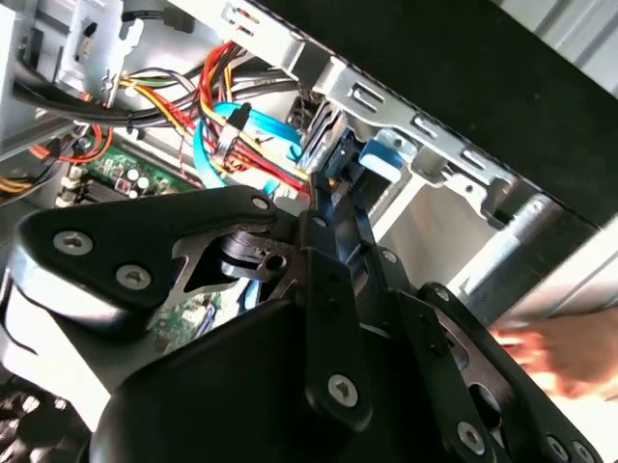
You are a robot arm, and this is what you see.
### When you look at this picture and think about how far things are from the camera, which would you say is nearer, the spot at pixel 287,115 or the spot at pixel 15,95?
[1] the spot at pixel 287,115
[2] the spot at pixel 15,95
[2]

### How far back from the spot at pixel 363,289 is the spot at pixel 515,235 along the optical axis?
[1] 3.6 cm
[2] 6.1 cm
[1]

### please estimate depth for the spot at pixel 362,371
[1] 7.0 cm
[2] 2.2 cm
[3] 1.2 cm
[4] 3.9 cm
[1]

### Is the spot at pixel 33,354 or the spot at pixel 124,114 the nearer one?
[1] the spot at pixel 124,114
[2] the spot at pixel 33,354
[2]

### The spot at pixel 124,114 and the spot at pixel 363,289: distance?
[1] 4.9 cm
[2] 10.0 cm
[3] 2.4 cm
[4] 20.7 cm
[4]

